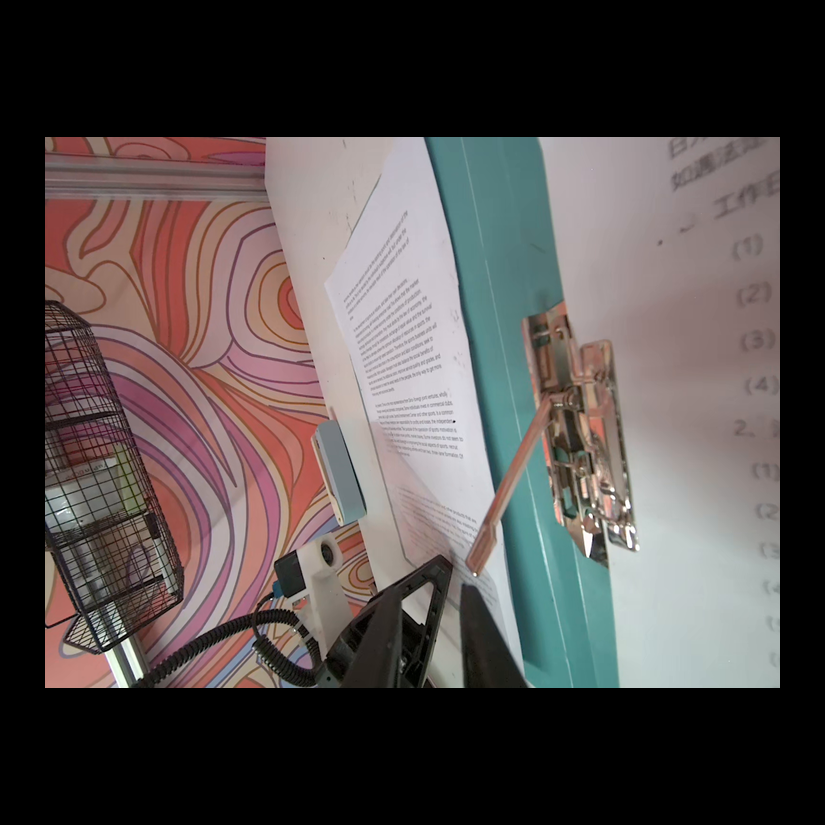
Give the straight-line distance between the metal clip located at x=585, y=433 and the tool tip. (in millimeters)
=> 79
